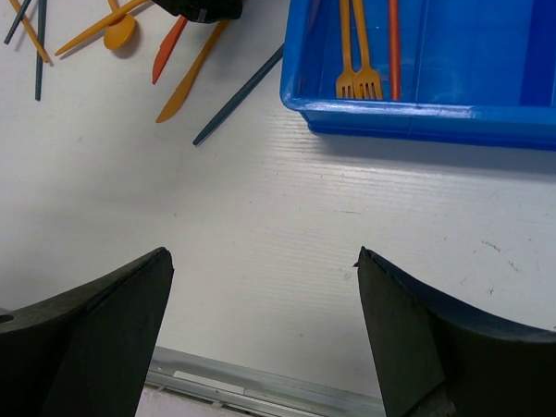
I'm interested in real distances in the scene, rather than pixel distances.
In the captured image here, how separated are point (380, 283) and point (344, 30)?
10.58 inches

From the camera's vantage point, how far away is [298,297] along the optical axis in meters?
0.326

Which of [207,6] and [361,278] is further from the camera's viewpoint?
[207,6]

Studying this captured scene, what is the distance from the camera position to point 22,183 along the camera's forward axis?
0.416 meters

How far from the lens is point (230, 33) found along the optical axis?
356 millimetres

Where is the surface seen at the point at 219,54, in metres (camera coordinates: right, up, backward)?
(-0.057, 0.151, -0.358)

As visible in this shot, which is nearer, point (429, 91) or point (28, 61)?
point (429, 91)

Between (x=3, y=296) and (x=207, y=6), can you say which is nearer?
(x=207, y=6)

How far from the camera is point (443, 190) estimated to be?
298 mm

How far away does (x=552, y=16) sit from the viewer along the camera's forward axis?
0.249 metres

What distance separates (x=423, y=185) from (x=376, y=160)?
0.146 ft

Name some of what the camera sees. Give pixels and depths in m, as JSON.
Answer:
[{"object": "red stick", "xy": [393, 36], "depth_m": 0.304}]

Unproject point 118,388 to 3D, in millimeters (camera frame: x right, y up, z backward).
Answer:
(-45, -51, -100)

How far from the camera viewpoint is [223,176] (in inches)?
13.80

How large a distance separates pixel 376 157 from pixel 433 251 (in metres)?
0.093

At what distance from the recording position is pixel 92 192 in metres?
0.389

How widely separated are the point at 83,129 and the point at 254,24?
0.216 meters

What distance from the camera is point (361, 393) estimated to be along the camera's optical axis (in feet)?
1.008
